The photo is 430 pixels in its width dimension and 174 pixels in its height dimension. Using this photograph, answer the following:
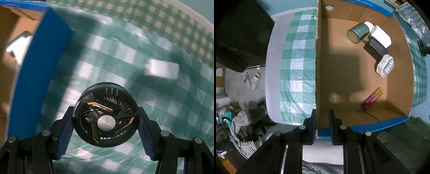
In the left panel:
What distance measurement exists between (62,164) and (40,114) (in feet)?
0.462

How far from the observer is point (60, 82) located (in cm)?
23.9

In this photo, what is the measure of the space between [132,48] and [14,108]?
0.232m

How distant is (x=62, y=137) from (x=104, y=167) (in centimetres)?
22.7

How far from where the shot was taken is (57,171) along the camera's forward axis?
0.250 metres

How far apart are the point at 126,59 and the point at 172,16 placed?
52.6 cm

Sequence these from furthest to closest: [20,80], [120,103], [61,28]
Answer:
[61,28] → [20,80] → [120,103]

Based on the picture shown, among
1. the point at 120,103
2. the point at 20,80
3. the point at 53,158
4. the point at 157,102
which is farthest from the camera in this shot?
the point at 157,102

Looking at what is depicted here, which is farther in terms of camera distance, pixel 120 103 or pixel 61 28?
pixel 61 28

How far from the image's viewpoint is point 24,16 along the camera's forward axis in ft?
0.720

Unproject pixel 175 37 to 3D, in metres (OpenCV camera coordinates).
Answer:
(0.362, -0.253, 0.525)

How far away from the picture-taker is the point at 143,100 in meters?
0.228

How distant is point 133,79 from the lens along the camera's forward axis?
22.7 cm

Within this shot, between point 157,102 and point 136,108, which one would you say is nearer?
point 136,108

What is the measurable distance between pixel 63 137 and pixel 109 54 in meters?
0.181

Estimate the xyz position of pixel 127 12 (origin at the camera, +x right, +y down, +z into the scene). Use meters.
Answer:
(0.106, -0.373, 0.524)

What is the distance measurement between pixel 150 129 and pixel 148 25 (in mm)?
577

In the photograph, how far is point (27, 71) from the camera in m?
0.151

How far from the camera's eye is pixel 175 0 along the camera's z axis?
0.451 metres

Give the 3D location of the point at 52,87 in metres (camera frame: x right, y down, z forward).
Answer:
(-0.115, 0.001, 0.241)

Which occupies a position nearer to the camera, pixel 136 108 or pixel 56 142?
pixel 56 142

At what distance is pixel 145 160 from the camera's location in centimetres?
23.5

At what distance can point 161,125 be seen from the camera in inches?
8.95
